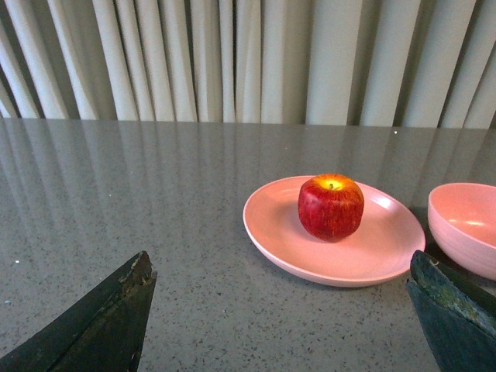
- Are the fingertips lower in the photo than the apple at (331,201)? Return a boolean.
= true
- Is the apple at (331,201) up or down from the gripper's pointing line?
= down
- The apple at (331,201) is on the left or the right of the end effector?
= right
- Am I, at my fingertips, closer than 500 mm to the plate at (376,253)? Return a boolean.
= true
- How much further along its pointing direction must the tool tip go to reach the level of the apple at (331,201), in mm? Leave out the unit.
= 186
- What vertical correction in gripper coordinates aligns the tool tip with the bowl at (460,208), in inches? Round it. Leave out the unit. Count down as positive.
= 5
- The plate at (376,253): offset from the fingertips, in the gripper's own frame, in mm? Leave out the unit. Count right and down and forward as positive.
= 129, 155, 175
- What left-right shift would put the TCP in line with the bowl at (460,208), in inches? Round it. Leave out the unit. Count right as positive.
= 10
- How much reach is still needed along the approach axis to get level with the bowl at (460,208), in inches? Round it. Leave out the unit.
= 9
